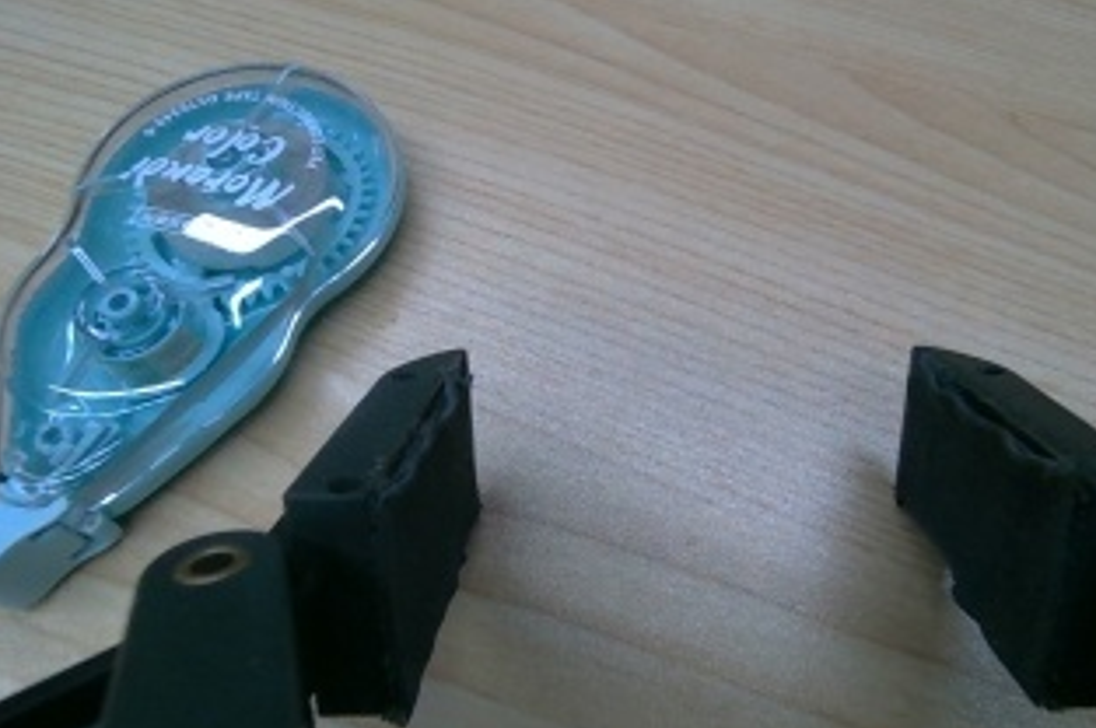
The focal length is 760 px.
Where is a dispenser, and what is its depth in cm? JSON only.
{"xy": [201, 278], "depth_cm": 11.8}
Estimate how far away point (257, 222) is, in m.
0.121
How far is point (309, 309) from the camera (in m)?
0.121
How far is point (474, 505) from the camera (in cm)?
10.7
